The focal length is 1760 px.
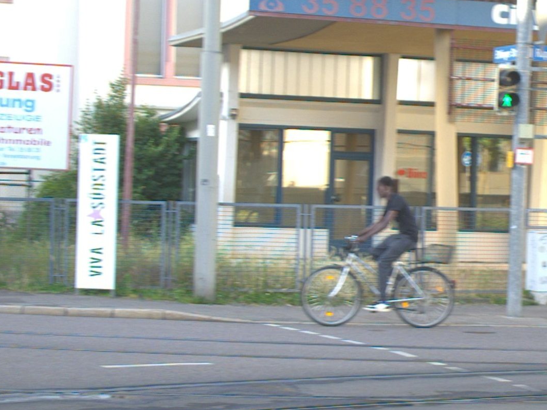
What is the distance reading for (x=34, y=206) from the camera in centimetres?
4169

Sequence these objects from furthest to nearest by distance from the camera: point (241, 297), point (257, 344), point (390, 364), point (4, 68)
1. point (4, 68)
2. point (241, 297)
3. point (257, 344)
4. point (390, 364)

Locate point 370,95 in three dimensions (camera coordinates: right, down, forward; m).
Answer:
(1.97, -2.19, 35.52)

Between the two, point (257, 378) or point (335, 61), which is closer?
point (257, 378)

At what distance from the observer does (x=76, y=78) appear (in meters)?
34.4

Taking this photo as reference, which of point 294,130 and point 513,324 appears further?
point 294,130

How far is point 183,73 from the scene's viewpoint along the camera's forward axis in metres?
42.4

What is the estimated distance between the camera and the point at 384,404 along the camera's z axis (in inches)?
493

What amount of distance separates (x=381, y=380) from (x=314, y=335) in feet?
14.4

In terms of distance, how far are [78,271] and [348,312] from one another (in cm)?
481

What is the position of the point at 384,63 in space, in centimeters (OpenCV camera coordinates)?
(225, -284, 3553)

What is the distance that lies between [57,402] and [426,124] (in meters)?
24.7

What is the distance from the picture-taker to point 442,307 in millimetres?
20299

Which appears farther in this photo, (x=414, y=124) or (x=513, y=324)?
(x=414, y=124)

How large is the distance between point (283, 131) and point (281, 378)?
2439 cm

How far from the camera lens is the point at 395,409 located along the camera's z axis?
40.3ft

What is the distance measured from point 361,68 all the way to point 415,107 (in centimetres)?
139

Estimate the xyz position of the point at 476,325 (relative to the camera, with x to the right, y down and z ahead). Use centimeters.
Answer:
(241, 142, 2085)

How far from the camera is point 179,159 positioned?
36363 millimetres

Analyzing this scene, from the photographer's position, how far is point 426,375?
14575 millimetres

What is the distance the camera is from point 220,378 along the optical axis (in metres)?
13.9

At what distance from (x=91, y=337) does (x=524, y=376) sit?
4.58 m

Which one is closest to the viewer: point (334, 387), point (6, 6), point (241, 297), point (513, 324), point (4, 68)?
point (334, 387)
